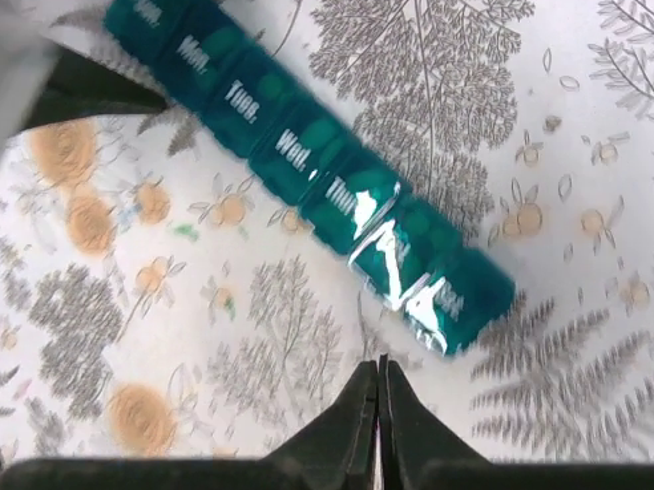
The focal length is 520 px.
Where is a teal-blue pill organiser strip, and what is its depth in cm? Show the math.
Position in the image: (411, 255)
Edge pixels: (272, 192), (339, 122)
Size in pixels = sqrt((339 - 272)**2 + (192 - 122)**2) = 97 px
Real size ~ 4.0 cm
Depth = focal length * real size / size in pixels = 520 * 4.0 / 97 = 21.4 cm
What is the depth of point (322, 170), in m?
0.201
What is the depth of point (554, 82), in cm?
19.7
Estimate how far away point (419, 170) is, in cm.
21.6
